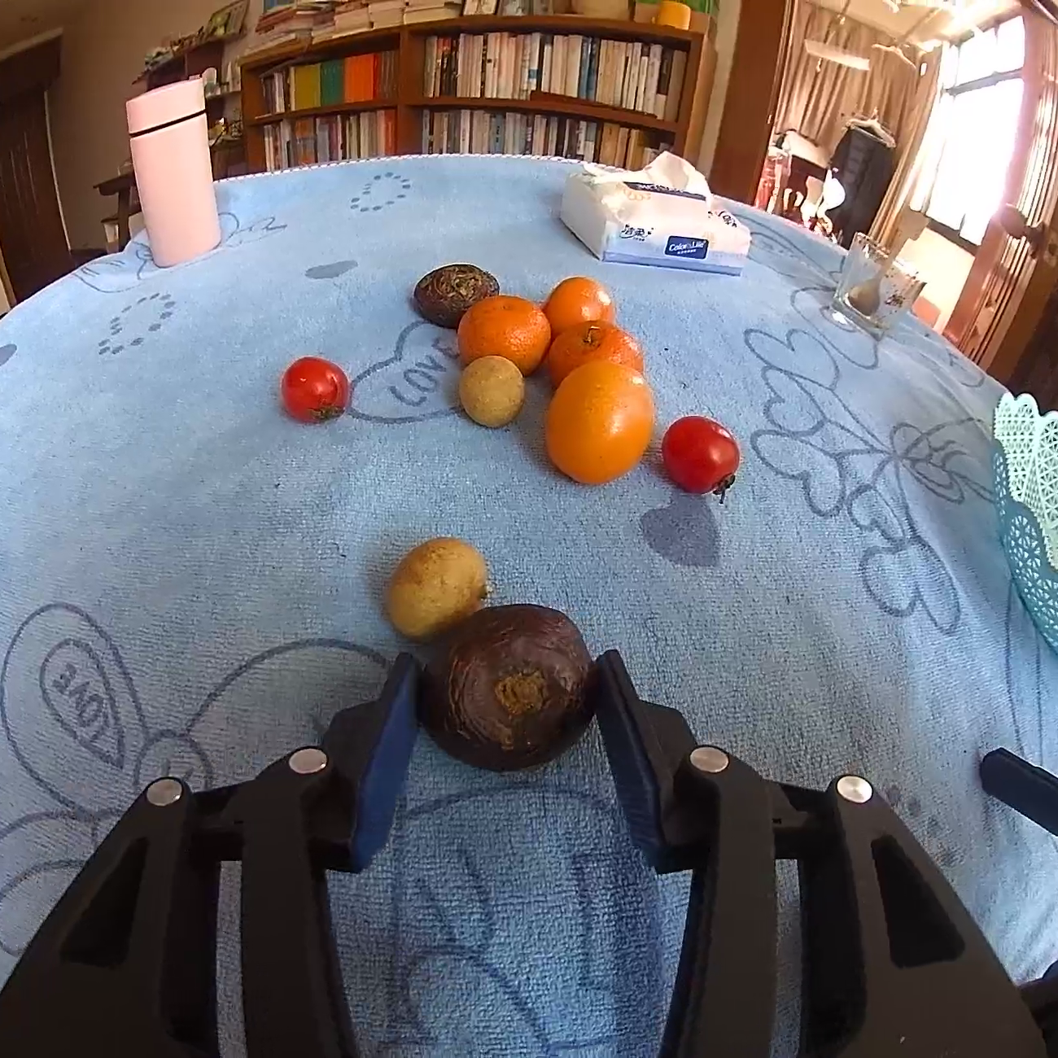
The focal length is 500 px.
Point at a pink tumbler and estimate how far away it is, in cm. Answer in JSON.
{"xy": [167, 215], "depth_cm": 26.1}
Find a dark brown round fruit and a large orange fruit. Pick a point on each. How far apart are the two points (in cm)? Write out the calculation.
Dark brown round fruit: at (505, 703), depth: about 10.4 cm
Large orange fruit: at (601, 409), depth: about 15.6 cm
Offset across the image: about 8.3 cm
Depth offset = 15.6 - 10.4 = 5.2 cm
Straight-line distance = sqrt(offset across the image^2 + depth offset^2) = sqrt(8.3^2 + 5.2^2) = 9.8 cm
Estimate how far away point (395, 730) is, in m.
0.092
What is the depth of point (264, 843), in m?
0.055
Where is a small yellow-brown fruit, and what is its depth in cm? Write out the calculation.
Position in the image: (492, 387)
Edge pixels: (459, 391), (524, 391)
Apparent size = 524 - 459 = 65 px
True size: about 2.4 cm
Depth = focal length * true size / apparent size = 500 * 2.4 / 65 = 18.5 cm
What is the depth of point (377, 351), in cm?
21.3
